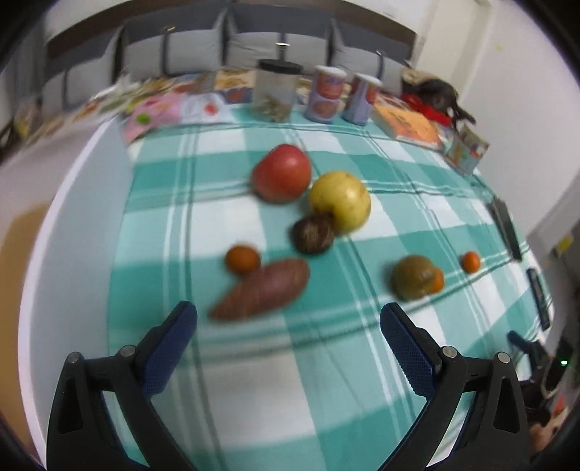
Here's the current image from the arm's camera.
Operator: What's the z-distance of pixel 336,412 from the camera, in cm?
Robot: The distance between the lens and pixel 336,412 is 14.1 cm.
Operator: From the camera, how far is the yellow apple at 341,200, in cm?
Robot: Judging by eye, the yellow apple at 341,200 is 20.8 cm from the camera.
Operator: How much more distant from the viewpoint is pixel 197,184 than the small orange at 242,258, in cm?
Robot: In this image, pixel 197,184 is behind the small orange at 242,258 by roughly 7.7 cm.
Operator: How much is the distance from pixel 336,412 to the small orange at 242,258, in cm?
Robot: The Euclidean distance from pixel 336,412 to the small orange at 242,258 measures 15.5 cm.
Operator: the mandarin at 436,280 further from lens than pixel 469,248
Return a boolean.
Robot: false
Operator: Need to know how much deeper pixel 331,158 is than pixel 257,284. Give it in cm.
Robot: The depth gap between pixel 257,284 and the farther pixel 331,158 is 17.5 cm.
